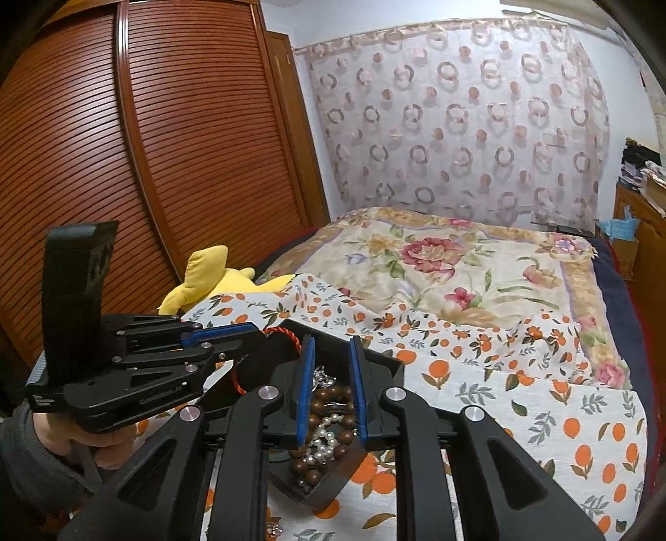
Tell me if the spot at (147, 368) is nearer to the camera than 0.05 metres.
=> No.
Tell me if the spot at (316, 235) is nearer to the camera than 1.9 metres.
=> Yes.
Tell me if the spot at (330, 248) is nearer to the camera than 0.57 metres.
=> No.
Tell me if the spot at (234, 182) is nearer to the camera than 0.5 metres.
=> No.
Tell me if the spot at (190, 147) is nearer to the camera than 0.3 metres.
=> No.
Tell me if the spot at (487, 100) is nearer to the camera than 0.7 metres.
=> No.
